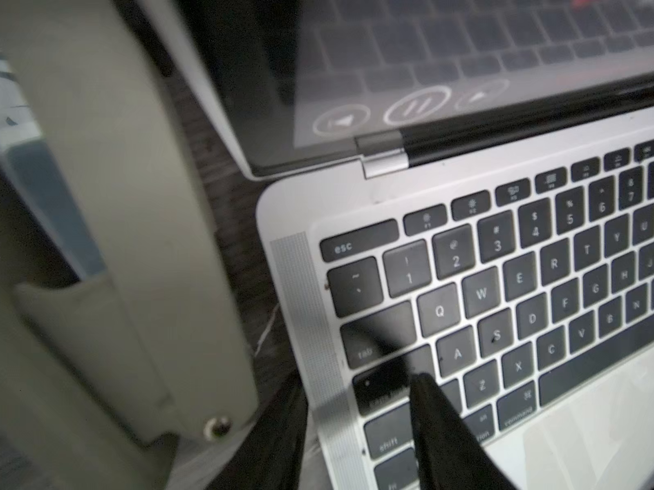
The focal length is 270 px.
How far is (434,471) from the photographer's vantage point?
0.071m

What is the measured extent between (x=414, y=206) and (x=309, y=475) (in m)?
0.094

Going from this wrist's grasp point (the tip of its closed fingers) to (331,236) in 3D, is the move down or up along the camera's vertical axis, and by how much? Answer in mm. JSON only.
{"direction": "up", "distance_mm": 50}

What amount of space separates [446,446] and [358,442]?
1.54 inches

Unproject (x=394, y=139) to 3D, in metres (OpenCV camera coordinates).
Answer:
(0.022, -0.031, 0.084)

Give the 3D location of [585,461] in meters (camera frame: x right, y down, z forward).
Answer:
(0.134, 0.105, 0.131)

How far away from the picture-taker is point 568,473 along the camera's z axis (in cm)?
12.9

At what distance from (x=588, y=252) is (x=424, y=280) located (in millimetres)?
83

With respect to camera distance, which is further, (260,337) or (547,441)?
(547,441)

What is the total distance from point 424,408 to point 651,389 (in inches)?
6.44

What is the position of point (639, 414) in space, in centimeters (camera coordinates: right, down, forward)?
(17.3, 8.8, 13.7)

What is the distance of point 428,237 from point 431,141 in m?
0.030

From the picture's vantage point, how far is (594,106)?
0.321ft

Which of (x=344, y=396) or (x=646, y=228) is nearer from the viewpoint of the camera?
(x=344, y=396)

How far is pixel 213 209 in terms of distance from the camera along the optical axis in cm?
8.2

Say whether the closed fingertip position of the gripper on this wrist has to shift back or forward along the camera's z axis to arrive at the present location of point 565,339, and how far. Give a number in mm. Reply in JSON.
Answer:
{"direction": "forward", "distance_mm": 18}

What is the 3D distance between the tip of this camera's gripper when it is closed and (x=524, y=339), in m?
0.074

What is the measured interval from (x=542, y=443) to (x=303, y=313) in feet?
0.427

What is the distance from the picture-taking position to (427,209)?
0.089 meters

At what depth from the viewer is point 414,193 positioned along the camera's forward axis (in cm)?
8.7

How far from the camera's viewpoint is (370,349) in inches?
3.61

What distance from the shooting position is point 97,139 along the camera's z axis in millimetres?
58

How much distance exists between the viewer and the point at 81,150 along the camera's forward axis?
5.8 cm

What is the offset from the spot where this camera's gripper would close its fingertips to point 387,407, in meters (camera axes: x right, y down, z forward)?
(0.012, 0.007, 0.001)
